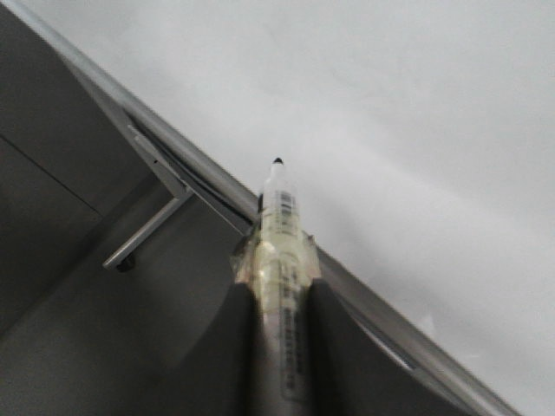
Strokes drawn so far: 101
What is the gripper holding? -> A marker with a black tip
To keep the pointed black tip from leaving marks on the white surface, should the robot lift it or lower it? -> Lift
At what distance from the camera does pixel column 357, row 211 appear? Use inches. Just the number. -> 10.5
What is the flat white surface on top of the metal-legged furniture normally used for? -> It is normally used for putting things on while working.
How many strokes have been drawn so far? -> So far, 101 strokes have been drawn.
